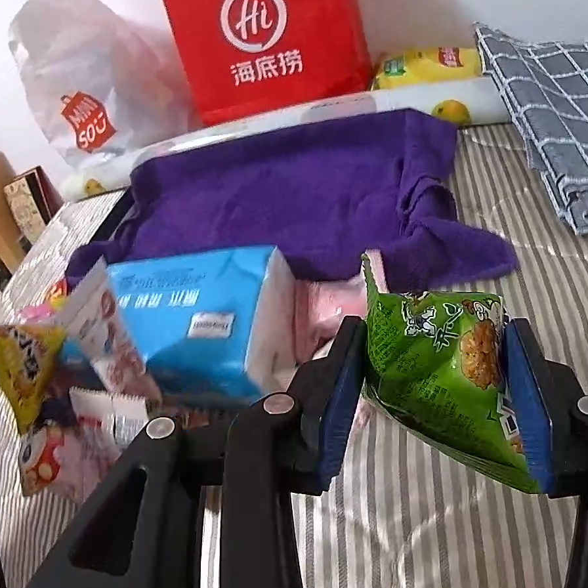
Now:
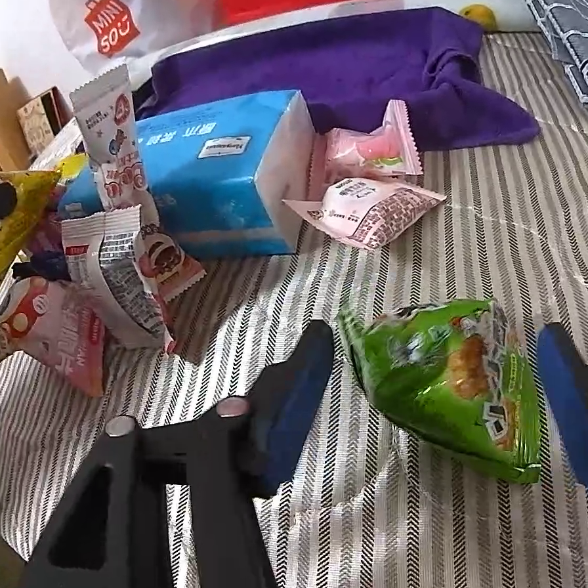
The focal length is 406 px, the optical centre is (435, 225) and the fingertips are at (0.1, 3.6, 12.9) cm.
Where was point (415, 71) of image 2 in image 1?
[389, 197]
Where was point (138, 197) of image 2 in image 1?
[140, 383]
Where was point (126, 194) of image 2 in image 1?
[127, 378]
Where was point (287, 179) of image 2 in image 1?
[275, 348]
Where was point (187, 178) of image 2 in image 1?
[180, 358]
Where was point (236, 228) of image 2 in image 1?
[233, 396]
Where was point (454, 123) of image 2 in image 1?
[430, 265]
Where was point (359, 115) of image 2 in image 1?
[337, 257]
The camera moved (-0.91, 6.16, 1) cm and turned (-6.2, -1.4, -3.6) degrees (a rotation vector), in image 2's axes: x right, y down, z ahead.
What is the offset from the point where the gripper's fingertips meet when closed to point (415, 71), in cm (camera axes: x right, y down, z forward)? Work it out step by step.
Match in image 1: (389, 197)
Lens distortion: too large to triangulate
Estimated depth ~ 31.8 cm
Right of the camera ~ -1.7 cm
Down from the camera ~ -12.8 cm
From the fingertips = (right, down, depth) - fingertips = (-1.7, -12.8, 31.8) - (0.1, 3.6, 12.9) = (-1.8, -16.4, 18.9) cm
Between the fingers? no
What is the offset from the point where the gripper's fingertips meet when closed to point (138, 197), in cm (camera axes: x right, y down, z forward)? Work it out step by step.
Match in image 1: (140, 383)
Lens distortion: too large to triangulate
Estimated depth ~ 14.4 cm
Right of the camera ~ -13.1 cm
Down from the camera ~ -1.2 cm
From the fingertips = (right, down, depth) - fingertips = (-13.1, -1.2, 14.4) - (0.1, 3.6, 12.9) = (-13.2, -4.8, 1.5) cm
Between the fingers? no
